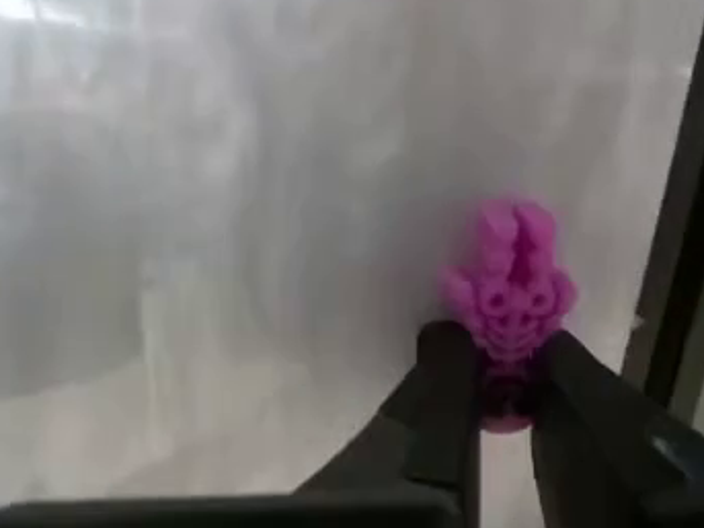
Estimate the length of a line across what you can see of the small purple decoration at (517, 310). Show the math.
Actual size: about 1.8 cm
Opposite edges: (465, 327), (575, 293)
Size in the image = sqrt((575 - 465)^2 + (327 - 293)^2) = 115 px
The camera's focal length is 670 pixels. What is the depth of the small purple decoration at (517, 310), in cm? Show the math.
Distance = focal length * actual size / size in the image = 670 * 1.8 / 115 = 10.5 cm
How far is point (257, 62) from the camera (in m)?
0.090
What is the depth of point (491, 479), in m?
0.131
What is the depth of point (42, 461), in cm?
10.6
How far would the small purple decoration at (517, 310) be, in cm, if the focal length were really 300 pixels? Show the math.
Distance = focal length * actual size / size in the image = 300 * 1.8 / 115 = 4.7 cm
